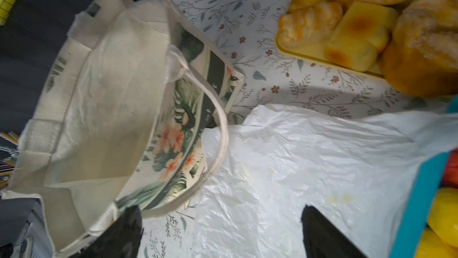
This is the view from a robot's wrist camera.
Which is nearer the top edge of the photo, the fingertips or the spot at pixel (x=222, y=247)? the fingertips
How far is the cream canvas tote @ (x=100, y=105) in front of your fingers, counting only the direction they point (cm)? 21.4
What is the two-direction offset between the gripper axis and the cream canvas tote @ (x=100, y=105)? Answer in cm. left 19.1 / down 4.9
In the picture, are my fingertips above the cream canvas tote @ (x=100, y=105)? no
